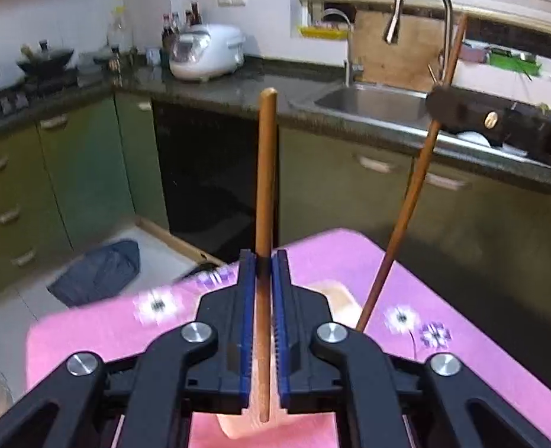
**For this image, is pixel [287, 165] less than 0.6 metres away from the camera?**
no

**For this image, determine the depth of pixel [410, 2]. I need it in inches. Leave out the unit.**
45.0

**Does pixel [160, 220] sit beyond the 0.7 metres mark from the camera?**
yes

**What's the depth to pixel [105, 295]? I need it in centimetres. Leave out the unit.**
147.1

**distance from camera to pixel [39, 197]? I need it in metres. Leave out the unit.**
1.313

